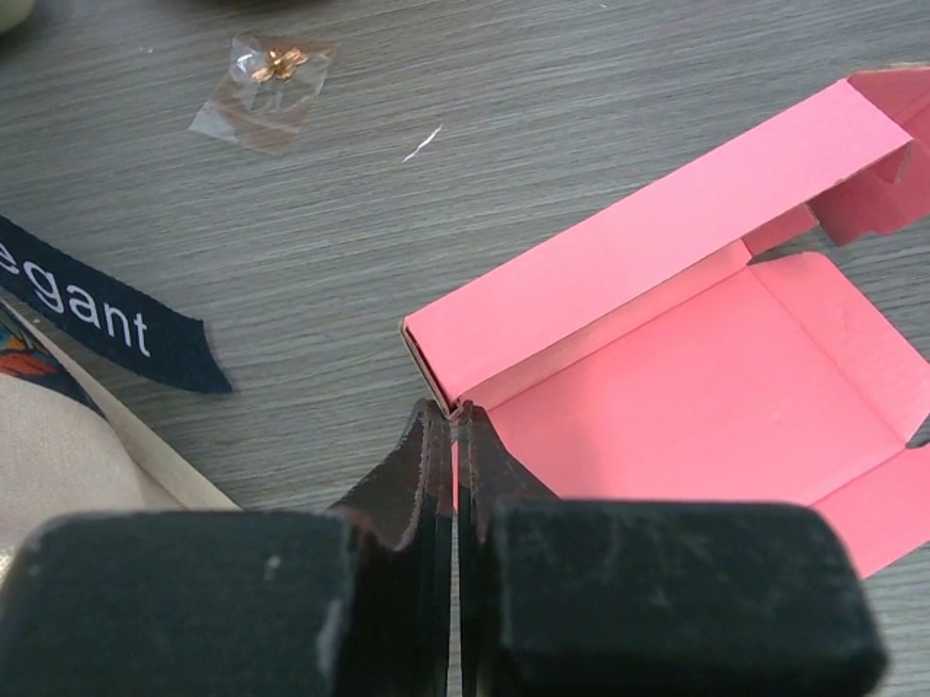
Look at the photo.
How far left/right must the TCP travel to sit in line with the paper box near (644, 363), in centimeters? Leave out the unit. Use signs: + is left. -6.6
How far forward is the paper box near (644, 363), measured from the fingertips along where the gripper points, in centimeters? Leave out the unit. 4.3
